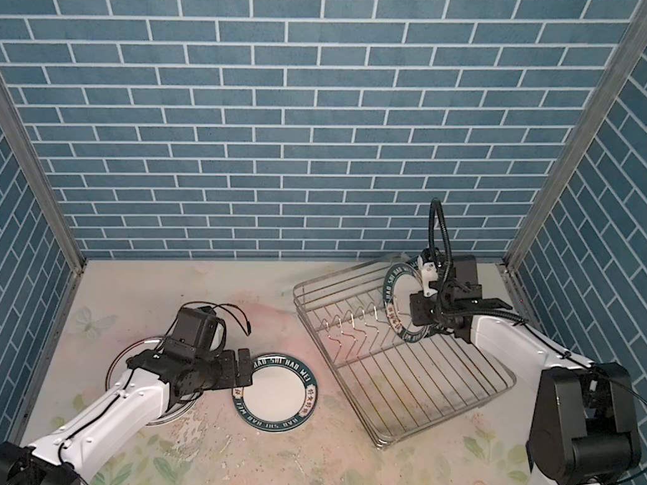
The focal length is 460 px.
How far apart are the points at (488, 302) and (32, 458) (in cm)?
64.7
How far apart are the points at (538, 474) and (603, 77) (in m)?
0.800
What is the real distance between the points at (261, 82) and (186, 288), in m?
0.530
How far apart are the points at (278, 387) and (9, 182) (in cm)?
72.0
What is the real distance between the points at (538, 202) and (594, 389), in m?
0.717
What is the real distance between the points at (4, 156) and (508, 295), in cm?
122.4
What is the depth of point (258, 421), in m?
0.920
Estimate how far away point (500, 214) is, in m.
1.155
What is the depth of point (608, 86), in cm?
89.0
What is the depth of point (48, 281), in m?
1.132
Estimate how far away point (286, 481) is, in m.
0.864
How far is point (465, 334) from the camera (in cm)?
70.4
